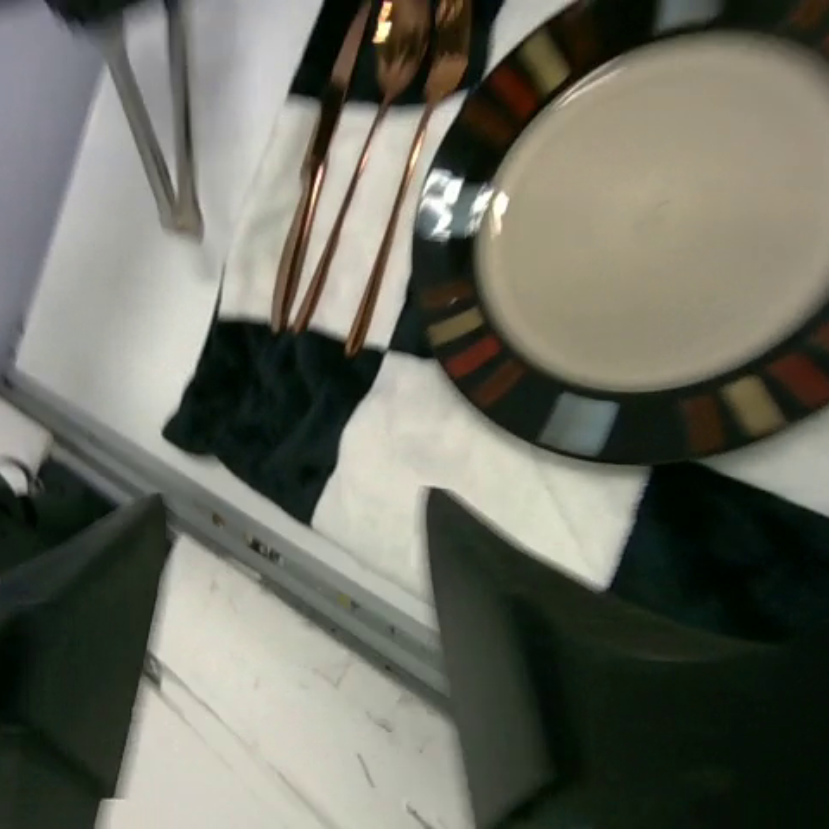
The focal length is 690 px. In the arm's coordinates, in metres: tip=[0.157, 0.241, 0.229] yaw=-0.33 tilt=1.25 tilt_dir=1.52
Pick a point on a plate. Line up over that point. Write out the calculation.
Plate: pixel (639, 259)
Going straight down, the gripper lands at: (593, 557)
Offset right in the picture ≈ 0.038 m
Offset up in the picture ≈ 0.126 m
Picture right, in the arm's axes = (cos(yaw), sin(yaw)) = (cos(-0.33), sin(-0.33)) = (0.946, -0.324)
Picture up, in the arm's axes = (-sin(yaw), cos(yaw)) = (0.324, 0.946)
Move = offset right × picture right + offset up × picture up = 0.038 × (0.946, -0.324) + 0.126 × (0.324, 0.946) = (0.077, 0.107) m
Goal = tip + move = (0.157, 0.241) + (0.077, 0.107) = (0.234, 0.348) m
Length of the move = √(0.077² + 0.107²) = 0.132 m
Already lined up (within 0.02 m)? 0.132 ≥ 0.02, so no
